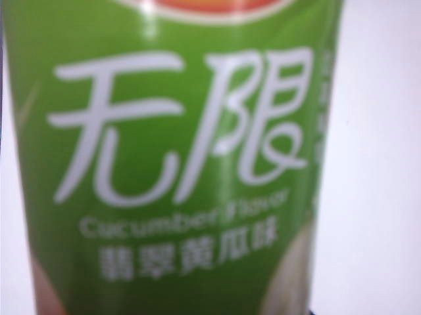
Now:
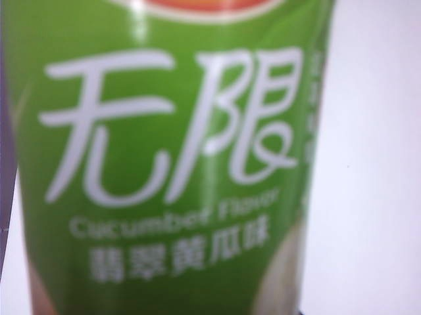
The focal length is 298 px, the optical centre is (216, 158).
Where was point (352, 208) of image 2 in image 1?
[348, 167]
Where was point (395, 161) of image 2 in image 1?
[394, 119]
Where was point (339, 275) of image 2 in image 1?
[332, 234]
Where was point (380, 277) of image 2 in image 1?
[374, 236]
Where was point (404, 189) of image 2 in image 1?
[402, 147]
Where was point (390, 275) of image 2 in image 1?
[384, 233]
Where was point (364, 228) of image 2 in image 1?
[359, 188]
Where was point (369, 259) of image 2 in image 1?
[363, 218]
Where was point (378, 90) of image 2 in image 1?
[379, 43]
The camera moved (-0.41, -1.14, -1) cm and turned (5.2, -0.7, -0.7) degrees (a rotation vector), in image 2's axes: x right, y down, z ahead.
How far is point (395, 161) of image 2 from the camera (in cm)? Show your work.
In image 1: (394, 119)
Lens distortion: small
With the camera's turn undone = (394, 119) rotated by (-5.2, 0.7, 0.7) degrees = (398, 148)
Shift in y = 148 - 161 = -13 px
Pixels from centre = 148 - 158 = -10 px
Depth = (focal length × move down - pixels from centre × move ahead) / shift = (298 × (-1.14) - (-10) × (-1)) / (-13) = (-339.72 - 10) / (-13) = -349.72 / (-13) = 26.9 cm
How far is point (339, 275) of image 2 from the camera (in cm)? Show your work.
In image 1: (332, 234)
Lens distortion: small
With the camera's turn undone = (332, 234) rotated by (-5.2, 0.7, 0.7) degrees = (338, 266)
Shift in y = 266 - 275 = -9 px, too small to triangulate
Estimated depth ≈ 26.5 cm
